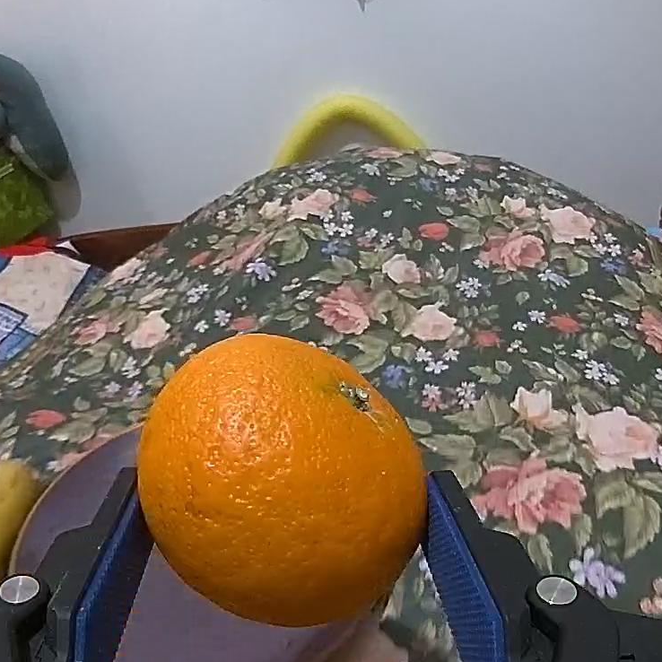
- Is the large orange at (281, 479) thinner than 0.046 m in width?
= No.
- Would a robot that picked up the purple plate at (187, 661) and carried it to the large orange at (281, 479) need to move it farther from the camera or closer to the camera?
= closer
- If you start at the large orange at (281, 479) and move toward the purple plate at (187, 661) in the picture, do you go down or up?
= down
